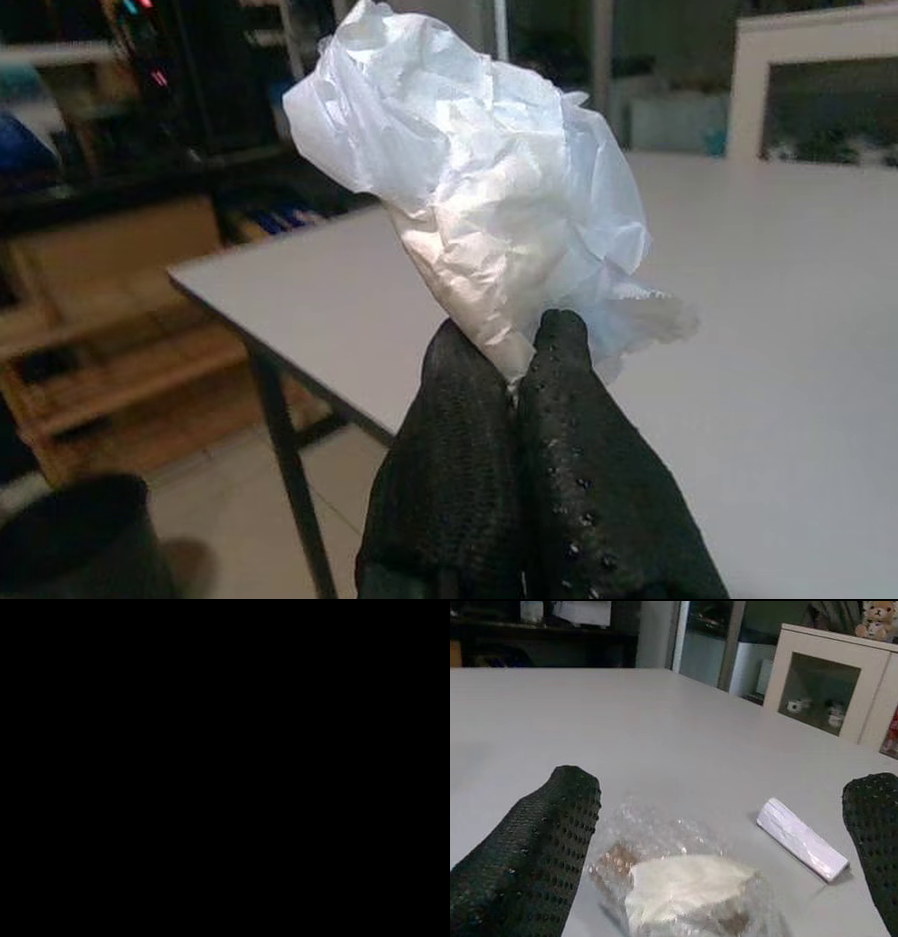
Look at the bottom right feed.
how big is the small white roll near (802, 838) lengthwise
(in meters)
0.095 meters
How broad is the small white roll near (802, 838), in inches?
1.2 inches
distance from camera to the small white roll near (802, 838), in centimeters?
33.7 centimeters
